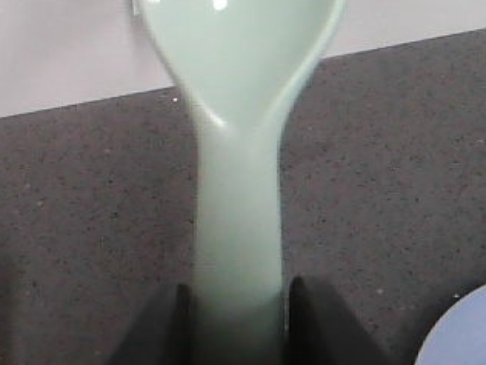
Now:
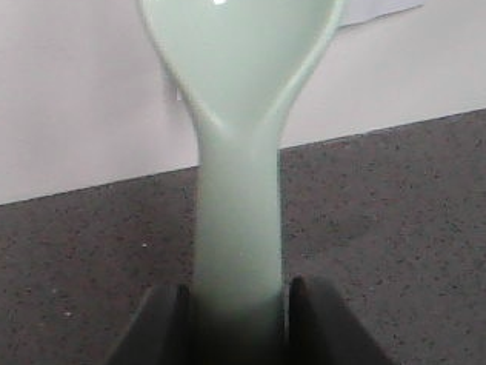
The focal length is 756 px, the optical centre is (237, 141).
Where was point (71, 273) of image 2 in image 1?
[42, 173]
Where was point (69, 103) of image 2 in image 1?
[41, 26]
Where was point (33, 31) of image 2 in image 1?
out of view
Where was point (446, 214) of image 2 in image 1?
[372, 125]
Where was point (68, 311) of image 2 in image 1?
[39, 202]
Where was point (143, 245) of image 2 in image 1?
[106, 151]
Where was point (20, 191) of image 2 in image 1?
out of view
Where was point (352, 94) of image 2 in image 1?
hidden
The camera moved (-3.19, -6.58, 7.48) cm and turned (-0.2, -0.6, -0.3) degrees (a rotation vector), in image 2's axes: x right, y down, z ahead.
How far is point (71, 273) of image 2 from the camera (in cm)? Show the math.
Same point in image 1: (42, 173)
Lens distortion: small
With the camera's turn undone = (42, 173) rotated by (0.2, 0.6, 0.3) degrees = (50, 169)
Parallax in y = 169 - 273 = -104 px
Pixels from centre = 169 - 141 = 28 px
Depth = (focal length * move down - pixels from centre * move ahead) / parallax = (756 * (-6.58) - 28 * 7.48) / (-104) = (-4974.48 - 209.44) / (-104) = -5183.92 / (-104) = 49.8 cm
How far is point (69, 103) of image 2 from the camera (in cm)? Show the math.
Same point in image 1: (41, 26)
Lens distortion: small
With the camera's turn undone = (41, 26) rotated by (0.2, 0.6, 0.3) degrees = (50, 23)
Parallax in y = 23 - 103 = -80 px
Pixels from centre = 23 - 141 = -118 px
Depth = (focal length * move down - pixels from centre * move ahead) / parallax = (756 * (-6.58) - (-118) * 7.48) / (-80) = (-4974.48 - (-882.64)) / (-80) = -4091.84 / (-80) = 51.1 cm
